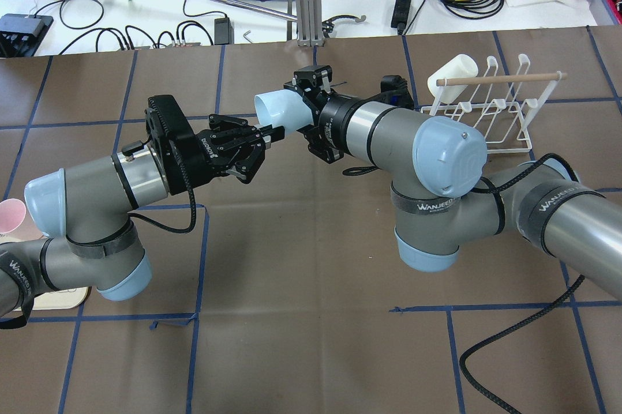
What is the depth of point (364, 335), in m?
0.765
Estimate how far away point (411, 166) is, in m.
0.419
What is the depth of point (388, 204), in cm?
87.2
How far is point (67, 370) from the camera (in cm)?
76.9
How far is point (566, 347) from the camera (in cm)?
74.0
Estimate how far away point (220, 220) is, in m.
0.877
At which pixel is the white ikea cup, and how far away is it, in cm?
(460, 66), 81.7 cm
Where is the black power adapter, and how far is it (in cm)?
(224, 31), 120.2 cm
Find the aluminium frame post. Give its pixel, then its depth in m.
(309, 12), 0.971 m
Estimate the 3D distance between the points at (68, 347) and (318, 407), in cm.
49.3
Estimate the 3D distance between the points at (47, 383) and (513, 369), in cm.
86.0
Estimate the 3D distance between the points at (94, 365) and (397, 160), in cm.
69.8
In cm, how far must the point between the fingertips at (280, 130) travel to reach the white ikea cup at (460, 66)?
44.3
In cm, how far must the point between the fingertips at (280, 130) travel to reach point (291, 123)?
2.0
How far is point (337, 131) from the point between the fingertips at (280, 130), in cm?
12.5
